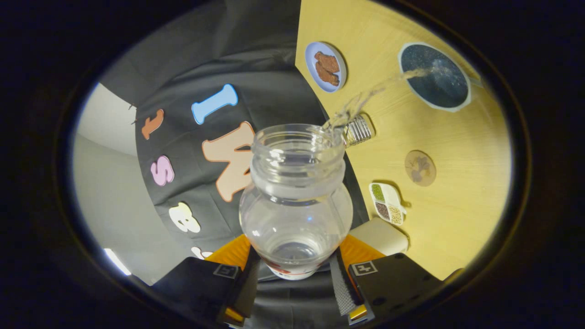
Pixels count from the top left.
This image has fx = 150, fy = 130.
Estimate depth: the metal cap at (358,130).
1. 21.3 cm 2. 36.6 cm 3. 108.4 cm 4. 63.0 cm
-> 2
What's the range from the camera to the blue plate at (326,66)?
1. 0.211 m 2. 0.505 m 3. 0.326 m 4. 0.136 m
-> 3
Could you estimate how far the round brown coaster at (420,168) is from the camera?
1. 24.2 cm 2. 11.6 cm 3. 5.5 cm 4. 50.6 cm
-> 1
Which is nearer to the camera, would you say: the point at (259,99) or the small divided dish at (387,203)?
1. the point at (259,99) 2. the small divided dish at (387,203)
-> 2
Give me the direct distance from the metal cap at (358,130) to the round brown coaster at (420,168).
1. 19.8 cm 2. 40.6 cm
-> 1
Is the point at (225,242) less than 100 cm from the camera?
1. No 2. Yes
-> 2
